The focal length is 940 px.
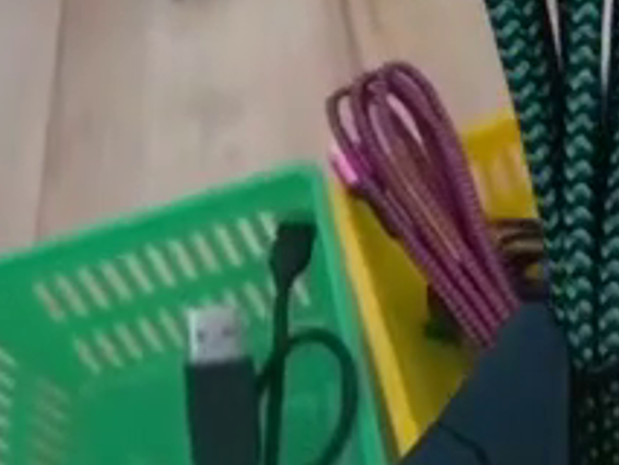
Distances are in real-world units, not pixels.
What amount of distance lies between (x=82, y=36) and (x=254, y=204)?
0.215 meters

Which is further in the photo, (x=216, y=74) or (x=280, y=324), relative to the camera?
(x=216, y=74)

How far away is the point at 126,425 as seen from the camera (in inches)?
12.25

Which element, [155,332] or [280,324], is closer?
[280,324]

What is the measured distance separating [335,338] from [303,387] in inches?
0.68

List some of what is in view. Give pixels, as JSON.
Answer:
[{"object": "green braided cable", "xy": [579, 1]}]

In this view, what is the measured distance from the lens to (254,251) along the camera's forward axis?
0.297 m

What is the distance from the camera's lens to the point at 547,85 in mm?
93

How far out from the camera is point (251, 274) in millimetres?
302

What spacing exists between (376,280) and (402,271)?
26 millimetres

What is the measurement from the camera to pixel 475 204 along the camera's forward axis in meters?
0.248

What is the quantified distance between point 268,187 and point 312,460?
8.6cm

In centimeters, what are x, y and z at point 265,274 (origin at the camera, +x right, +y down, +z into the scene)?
(-1.2, 1.3, 30.3)

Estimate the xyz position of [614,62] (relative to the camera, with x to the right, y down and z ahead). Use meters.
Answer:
(0.031, -0.017, 0.091)

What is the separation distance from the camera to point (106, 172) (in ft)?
1.301

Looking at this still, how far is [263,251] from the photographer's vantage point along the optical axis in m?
0.297

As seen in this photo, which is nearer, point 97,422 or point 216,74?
point 97,422

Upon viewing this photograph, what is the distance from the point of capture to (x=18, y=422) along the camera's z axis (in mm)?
291
